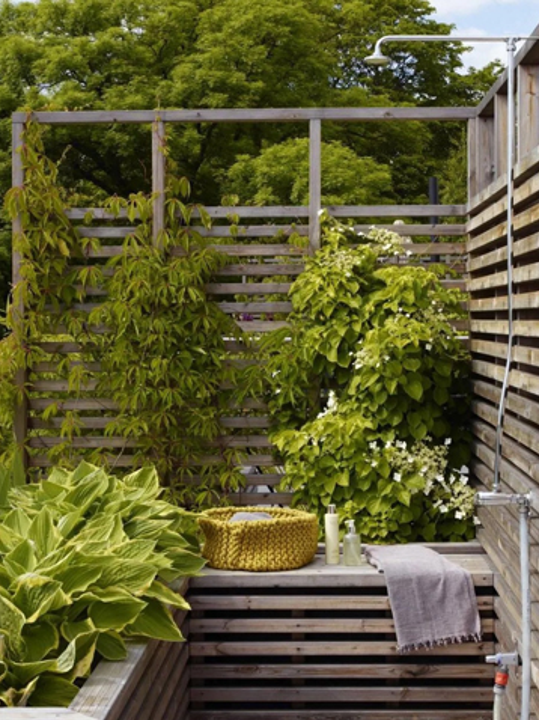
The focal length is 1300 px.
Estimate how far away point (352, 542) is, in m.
4.88
